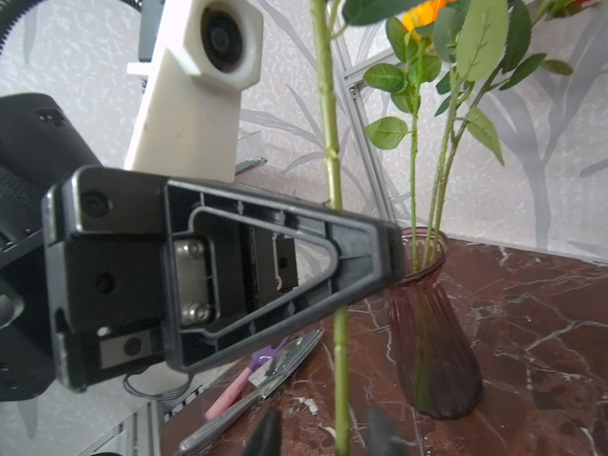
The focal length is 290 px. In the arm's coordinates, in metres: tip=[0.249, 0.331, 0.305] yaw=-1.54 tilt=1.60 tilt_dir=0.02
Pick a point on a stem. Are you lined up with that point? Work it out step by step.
Stem: at (323, 44)
Where the gripper would land, going straight down: (316, 420)
Error right in the image ≈ 0.041 m
Error up in the image ≈ 0.039 m
Image right, in the arm's axes = (cos(yaw), sin(yaw)) = (cos(-1.54), sin(-1.54)) = (0.031, -1.000)
Image up, in the arm's axes = (-sin(yaw), cos(yaw)) = (1.000, 0.031)
Move = error right * image right + error up * image up = 0.041 * (0.031, -1.000) + 0.039 * (1.000, 0.031) = (0.040, -0.040) m
Target = tip + move = (0.249, 0.331) + (0.040, -0.040) = (0.289, 0.291) m
Distance to move = sqrt(0.040^2 + (-0.040)^2) = 0.057 m
Lined up (within 0.02 m)? 0.057 >= 0.02, so no
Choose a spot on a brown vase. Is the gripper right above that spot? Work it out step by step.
Brown vase: at (439, 372)
Where the gripper would land, going straight down: (316, 420)
Error right in the image ≈ 0.064 m
Error up in the image ≈ 0.191 m
Image right, in the arm's axes = (cos(yaw), sin(yaw)) = (cos(-1.54), sin(-1.54)) = (0.031, -1.000)
Image up, in the arm's axes = (-sin(yaw), cos(yaw)) = (1.000, 0.031)
Move = error right * image right + error up * image up = 0.064 * (0.031, -1.000) + 0.191 * (1.000, 0.031) = (0.193, -0.058) m
Target = tip + move = (0.249, 0.331) + (0.193, -0.058) = (0.442, 0.273) m
Distance to move = sqrt(0.193^2 + (-0.058)^2) = 0.202 m
Lined up (within 0.02 m)? 0.202 >= 0.02, so no
